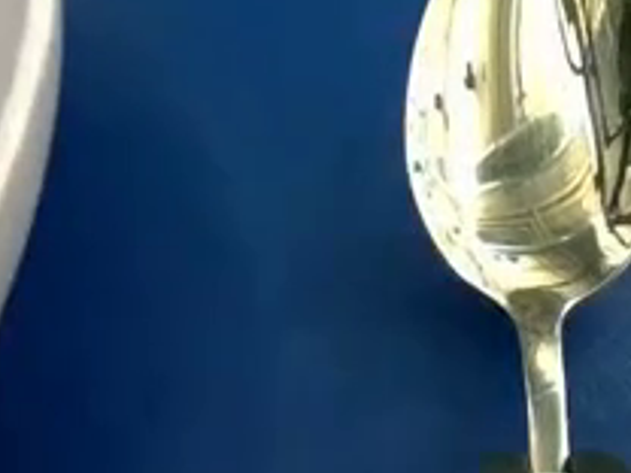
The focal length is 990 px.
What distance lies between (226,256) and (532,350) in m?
0.05

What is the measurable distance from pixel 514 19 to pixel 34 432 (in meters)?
0.08

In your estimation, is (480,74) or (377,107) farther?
(377,107)

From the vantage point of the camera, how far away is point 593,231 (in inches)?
4.55

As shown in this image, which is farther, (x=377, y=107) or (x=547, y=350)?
(x=377, y=107)

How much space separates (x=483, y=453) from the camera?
4.59 inches

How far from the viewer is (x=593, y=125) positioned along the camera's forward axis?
0.391 ft

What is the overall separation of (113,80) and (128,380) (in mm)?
54

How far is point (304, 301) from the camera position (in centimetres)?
13.3

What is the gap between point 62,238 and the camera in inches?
5.71

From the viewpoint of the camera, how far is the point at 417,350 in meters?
0.13

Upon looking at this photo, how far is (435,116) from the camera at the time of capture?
123 millimetres

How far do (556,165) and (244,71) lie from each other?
0.203 feet

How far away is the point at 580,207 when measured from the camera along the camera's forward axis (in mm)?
116

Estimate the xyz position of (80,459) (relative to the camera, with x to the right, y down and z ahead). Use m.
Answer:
(-0.028, 0.027, 0.123)

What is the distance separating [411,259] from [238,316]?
24 millimetres

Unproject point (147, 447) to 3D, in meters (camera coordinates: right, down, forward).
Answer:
(-0.020, 0.026, 0.123)

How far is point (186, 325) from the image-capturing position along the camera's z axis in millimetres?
133

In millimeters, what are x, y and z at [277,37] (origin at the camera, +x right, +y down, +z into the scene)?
(-5, -31, 165)
